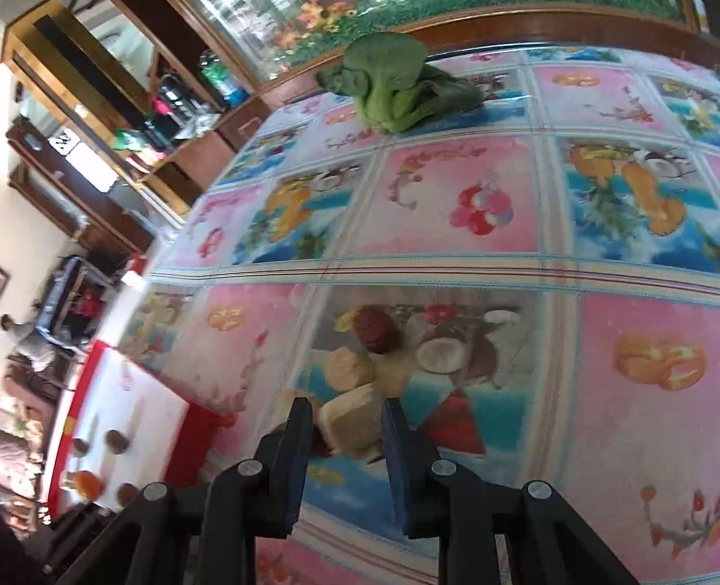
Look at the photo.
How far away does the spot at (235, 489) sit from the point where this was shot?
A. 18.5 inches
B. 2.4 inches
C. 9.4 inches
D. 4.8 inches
B
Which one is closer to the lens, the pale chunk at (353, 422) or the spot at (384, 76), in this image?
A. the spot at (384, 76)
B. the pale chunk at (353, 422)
B
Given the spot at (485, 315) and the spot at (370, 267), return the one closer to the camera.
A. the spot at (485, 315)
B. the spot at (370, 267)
A
